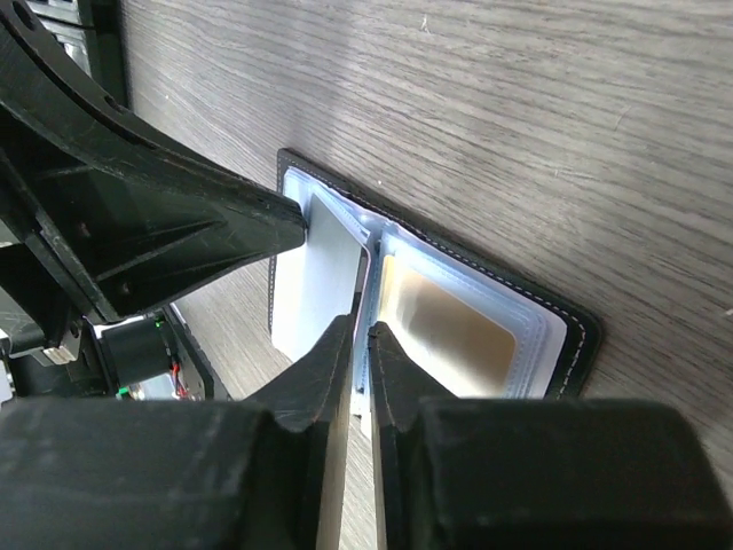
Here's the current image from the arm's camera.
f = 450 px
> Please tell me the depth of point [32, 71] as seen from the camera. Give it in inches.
4.6 inches
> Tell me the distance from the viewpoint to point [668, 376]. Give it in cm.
9.8 centimeters
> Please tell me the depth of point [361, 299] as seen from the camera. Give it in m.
0.158 meters
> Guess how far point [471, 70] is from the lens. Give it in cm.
11.8 centimeters
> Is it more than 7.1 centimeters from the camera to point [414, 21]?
yep
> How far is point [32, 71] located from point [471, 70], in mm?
116 millimeters
